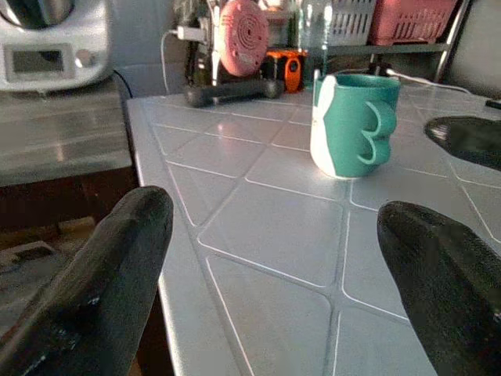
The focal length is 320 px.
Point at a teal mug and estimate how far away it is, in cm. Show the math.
Location: (354, 123)
Opposite edges: (312, 123), (393, 129)
Size in pixels = sqrt((393 - 312)^2 + (129 - 123)^2) = 81 px
Real size: about 8.1 cm
Distance = focal length * real size / size in pixels = 320 * 8.1 / 81 = 32.0 cm
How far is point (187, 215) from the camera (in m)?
0.271
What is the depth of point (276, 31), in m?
0.762
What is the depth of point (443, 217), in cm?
8.2
